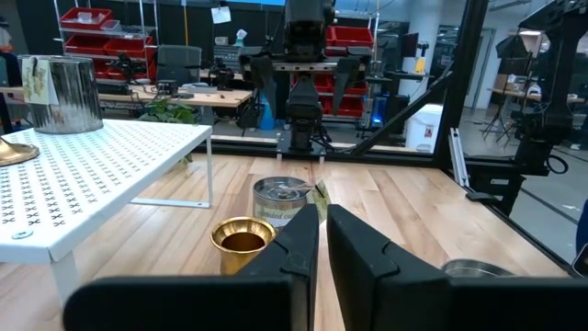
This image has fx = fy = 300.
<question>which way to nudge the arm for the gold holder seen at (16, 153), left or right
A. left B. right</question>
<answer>A. left</answer>
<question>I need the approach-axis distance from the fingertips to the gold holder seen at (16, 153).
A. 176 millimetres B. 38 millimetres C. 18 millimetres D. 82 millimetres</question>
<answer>A. 176 millimetres</answer>
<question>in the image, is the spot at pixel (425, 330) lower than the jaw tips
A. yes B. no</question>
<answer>A. yes</answer>
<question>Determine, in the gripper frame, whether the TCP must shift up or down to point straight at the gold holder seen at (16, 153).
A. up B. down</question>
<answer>B. down</answer>
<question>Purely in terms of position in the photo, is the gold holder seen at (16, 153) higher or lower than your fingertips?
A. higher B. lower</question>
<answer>A. higher</answer>
